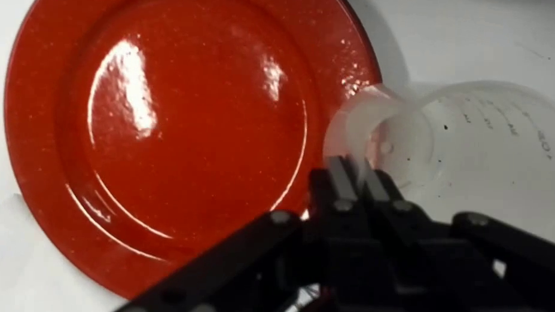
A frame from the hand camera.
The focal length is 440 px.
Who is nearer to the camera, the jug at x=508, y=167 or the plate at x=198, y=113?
The nearer one is the jug.
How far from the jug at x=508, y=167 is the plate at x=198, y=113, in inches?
Close to 7.5 inches.
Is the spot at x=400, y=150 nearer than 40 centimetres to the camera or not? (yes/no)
Yes.
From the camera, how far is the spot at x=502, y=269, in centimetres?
11.6 centimetres or so.
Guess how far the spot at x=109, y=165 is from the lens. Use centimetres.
About 31.8 centimetres.
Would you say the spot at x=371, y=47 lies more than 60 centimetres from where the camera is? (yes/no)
No.
